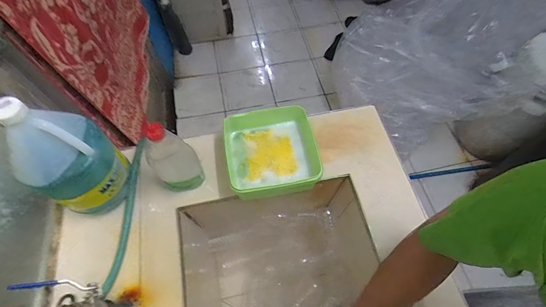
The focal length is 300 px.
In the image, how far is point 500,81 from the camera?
51.20 inches

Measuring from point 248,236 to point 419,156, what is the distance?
1.115m

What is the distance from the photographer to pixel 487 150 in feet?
5.195

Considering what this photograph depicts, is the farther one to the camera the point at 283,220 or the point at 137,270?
the point at 283,220

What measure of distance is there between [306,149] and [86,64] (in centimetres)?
65.6

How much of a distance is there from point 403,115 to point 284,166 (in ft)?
3.138

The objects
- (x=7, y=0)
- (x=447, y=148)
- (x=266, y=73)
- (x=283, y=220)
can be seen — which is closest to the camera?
(x=7, y=0)

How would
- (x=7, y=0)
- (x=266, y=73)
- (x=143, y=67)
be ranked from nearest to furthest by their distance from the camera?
(x=7, y=0) → (x=143, y=67) → (x=266, y=73)

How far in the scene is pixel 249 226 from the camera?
0.871 m

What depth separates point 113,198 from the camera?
1.996 feet

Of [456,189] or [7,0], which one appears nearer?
[7,0]

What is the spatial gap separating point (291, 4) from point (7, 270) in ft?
8.682

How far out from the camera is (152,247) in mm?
637

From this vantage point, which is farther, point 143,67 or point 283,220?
point 143,67

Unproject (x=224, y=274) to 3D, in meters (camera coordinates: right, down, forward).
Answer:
(-0.151, 0.377, 0.928)

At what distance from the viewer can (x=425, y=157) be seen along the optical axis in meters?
1.582

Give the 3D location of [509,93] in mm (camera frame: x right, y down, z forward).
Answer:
(1008, -255, 1270)

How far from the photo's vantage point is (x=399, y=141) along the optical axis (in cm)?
148.1

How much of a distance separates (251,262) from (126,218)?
0.426 m

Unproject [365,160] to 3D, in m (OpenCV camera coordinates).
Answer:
(0.223, 0.018, 0.714)

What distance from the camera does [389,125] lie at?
144.2cm

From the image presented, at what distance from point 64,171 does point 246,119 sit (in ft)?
1.176

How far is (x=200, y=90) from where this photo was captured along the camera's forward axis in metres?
2.054
